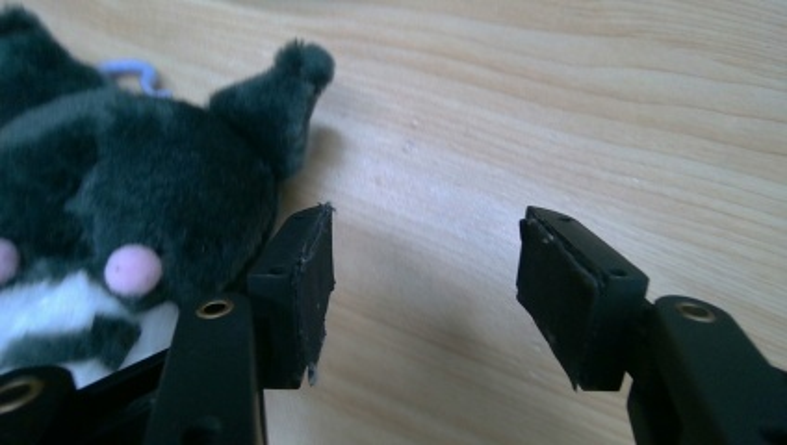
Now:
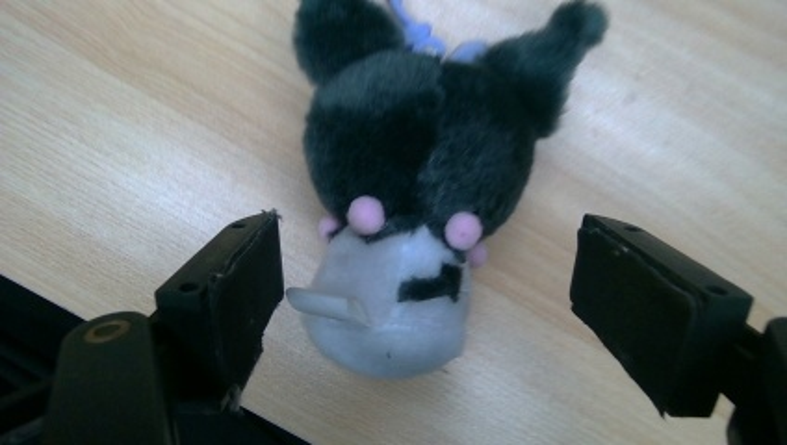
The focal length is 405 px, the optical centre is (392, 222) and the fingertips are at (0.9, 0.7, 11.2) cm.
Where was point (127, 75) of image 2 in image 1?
out of view
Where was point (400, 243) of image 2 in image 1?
[33, 291]
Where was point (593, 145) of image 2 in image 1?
[378, 194]
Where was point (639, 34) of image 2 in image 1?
[405, 90]
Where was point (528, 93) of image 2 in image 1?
[250, 128]
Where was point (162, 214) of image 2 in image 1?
out of view
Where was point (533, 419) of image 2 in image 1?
out of view
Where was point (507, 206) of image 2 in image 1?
[222, 245]
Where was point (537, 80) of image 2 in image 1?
[259, 115]
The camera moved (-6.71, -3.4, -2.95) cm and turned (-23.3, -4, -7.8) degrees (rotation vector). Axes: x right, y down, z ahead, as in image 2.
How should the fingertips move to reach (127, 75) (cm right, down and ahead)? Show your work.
Match in image 1: out of view, so can't triangulate
Depth: about 15.3 cm
Right of the camera: about -10.2 cm
Down from the camera: about -5.6 cm
From the fingertips = (right, down, depth) - fingertips = (-10.2, -5.6, 15.3) - (0.9, 0.7, 11.2) = (-11.1, -6.3, 4.1) cm
Would closing now pinch that exact spot? no
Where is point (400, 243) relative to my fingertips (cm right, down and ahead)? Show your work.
Match in image 1: (33, 291)
Lens distortion: small
With the camera's turn undone = (33, 291) rotated by (23.3, 4, 7.8) degrees = (74, 78)
Parallax in x = 74 - 400 = -326 px
Pixels from centre = 74 - 392 = -318 px
Depth = (focal length * move right - pixels from centre * move ahead) / parallax = (405 * (-6.71) - (-318) * (-2.95)) / (-326) = (-2717.55 - 938.1) / (-326) = -3655.65 / (-326) = 11.2 cm
Right of the camera = (x - centre x) * depth / focal length = (400 - 392) * 11.2 / 405 = 0.2 cm
Down from the camera = (y - centre y) * depth / focal length = (243 - 222) * 11.2 / 405 = 0.6 cm
From the fingertips = (right, down, depth) - fingertips = (0.2, 0.6, 11.2) - (0.9, 0.7, 11.2) = (-0.7, -0.1, 0.0) cm
Would closing now pinch that exact spot? yes
